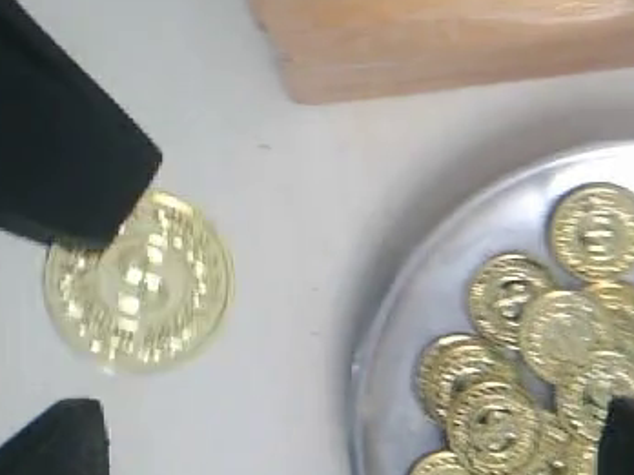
The spot at [204, 17] has a depth from the camera of 36.1 centimetres.
When the spot at [237, 233] and the spot at [24, 454] are compared by distance to the camera, the closer is the spot at [24, 454].
The image puts the spot at [301, 266] at a depth of 34.0 centimetres.
